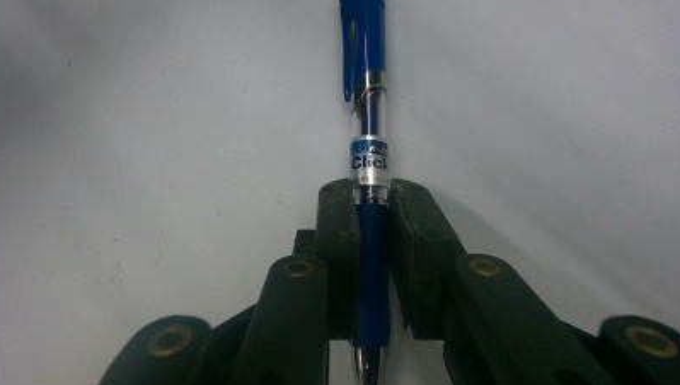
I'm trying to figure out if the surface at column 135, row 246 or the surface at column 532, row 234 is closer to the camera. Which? surface at column 532, row 234
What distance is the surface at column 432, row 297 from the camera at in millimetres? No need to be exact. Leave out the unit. 73
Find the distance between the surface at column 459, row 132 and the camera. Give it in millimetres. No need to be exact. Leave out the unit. 115
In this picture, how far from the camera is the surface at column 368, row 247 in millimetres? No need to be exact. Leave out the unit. 92
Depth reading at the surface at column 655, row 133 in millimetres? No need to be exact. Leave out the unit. 102
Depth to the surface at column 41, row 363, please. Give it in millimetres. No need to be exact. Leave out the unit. 133
